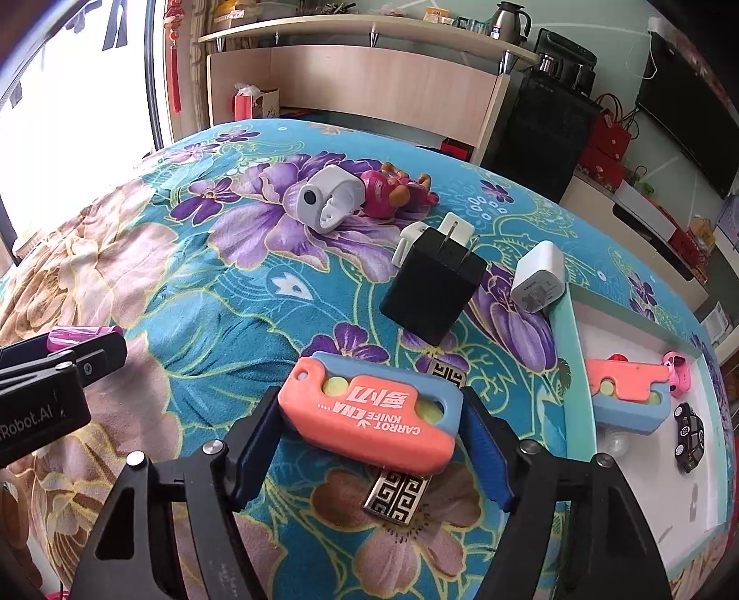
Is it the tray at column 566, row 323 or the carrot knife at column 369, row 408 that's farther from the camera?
tray
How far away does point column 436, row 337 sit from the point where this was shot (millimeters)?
157
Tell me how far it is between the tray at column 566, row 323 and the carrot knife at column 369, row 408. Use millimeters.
147
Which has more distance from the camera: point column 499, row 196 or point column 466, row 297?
point column 499, row 196
